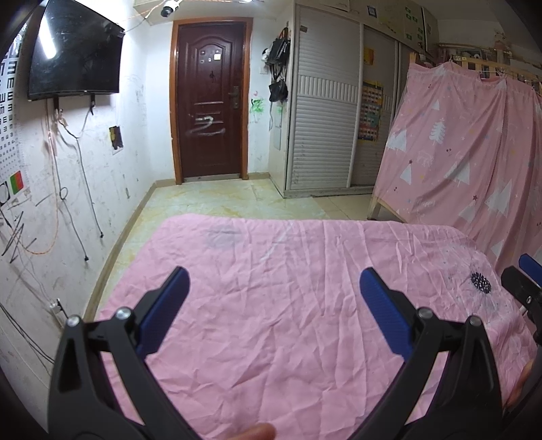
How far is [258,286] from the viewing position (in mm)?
210

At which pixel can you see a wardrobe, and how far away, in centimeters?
(325,111), 177.8 centimeters

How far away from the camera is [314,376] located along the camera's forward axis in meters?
0.124

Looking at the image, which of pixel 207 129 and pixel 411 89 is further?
pixel 207 129

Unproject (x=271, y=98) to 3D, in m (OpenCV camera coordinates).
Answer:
(-0.026, -1.088, 1.752)

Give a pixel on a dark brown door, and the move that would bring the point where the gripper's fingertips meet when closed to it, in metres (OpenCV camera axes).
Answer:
(210, 101), offset (-0.719, -1.302, 1.905)

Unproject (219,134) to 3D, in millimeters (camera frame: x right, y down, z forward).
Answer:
(-636, -921, 2253)

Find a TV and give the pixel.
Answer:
[74,51]

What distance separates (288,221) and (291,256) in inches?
3.14

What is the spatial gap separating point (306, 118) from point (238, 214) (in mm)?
1081

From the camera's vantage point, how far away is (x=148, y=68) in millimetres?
1559

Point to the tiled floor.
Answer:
[220,199]

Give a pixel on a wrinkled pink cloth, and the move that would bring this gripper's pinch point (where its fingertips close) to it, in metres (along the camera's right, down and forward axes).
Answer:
(271, 305), offset (-0.002, 0.054, 0.059)

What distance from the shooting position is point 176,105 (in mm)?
1937

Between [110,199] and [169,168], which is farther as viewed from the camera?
[169,168]

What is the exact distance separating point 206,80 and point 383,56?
2023 mm

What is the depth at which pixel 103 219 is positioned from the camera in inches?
41.68

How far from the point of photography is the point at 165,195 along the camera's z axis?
2.102 m

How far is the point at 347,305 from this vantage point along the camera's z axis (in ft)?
0.618

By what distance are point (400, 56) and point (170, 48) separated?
2.630 meters

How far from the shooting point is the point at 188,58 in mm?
1690
